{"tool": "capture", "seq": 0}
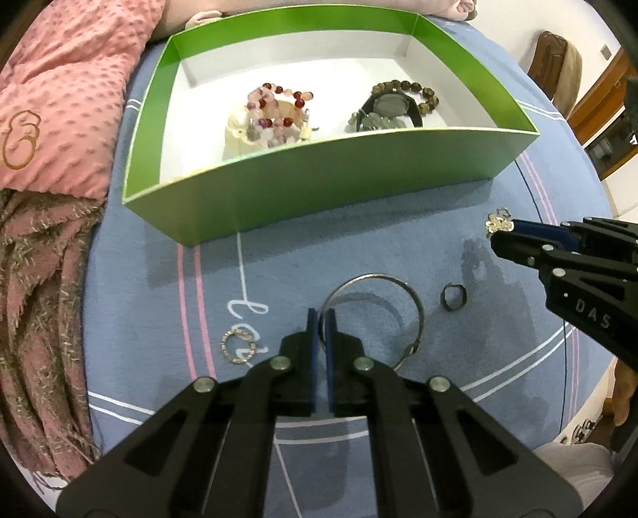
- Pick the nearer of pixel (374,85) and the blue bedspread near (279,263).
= blue bedspread near (279,263)
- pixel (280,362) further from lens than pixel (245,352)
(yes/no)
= no
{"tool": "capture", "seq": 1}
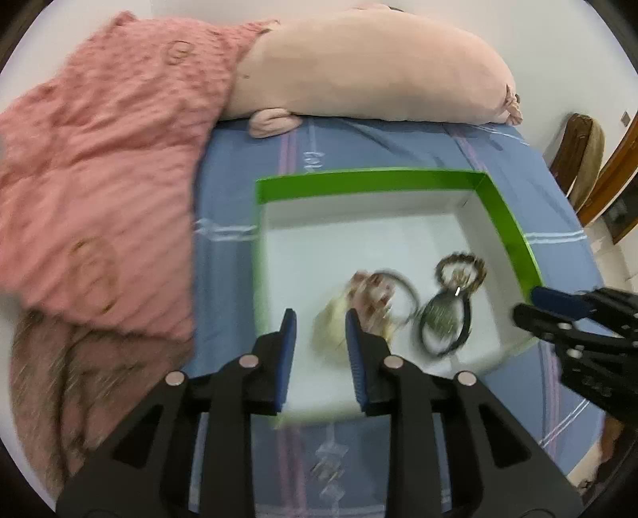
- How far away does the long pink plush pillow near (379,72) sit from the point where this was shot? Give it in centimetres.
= 29.9
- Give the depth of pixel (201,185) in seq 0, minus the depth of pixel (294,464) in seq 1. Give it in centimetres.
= -6.4
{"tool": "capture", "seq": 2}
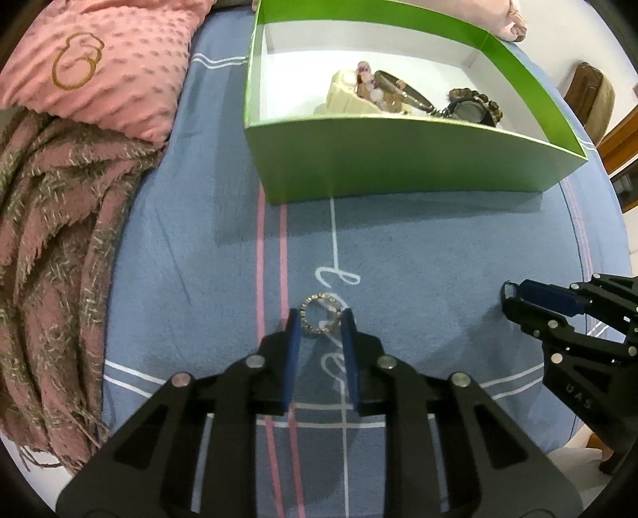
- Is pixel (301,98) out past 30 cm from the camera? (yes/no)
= no
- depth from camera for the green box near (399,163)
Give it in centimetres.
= 12.1
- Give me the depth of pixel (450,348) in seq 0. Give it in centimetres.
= 14.2
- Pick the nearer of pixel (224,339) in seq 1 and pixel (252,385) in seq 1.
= pixel (252,385) in seq 1
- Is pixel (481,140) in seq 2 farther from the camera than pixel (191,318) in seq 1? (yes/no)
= no
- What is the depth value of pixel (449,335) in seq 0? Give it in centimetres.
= 14.4
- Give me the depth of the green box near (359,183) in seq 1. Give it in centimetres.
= 23.8
